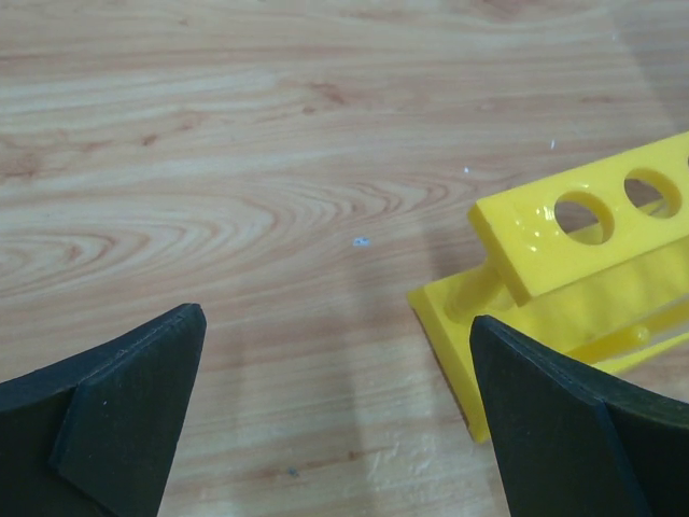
pixel (194, 466) depth estimate: 7.8 inches
pixel (515, 450) depth estimate: 4.5 inches
pixel (137, 25) depth estimate: 12.0 inches
pixel (605, 407) depth estimate: 3.1 inches
pixel (466, 274) depth estimate: 9.2 inches
pixel (34, 82) depth estimate: 10.9 inches
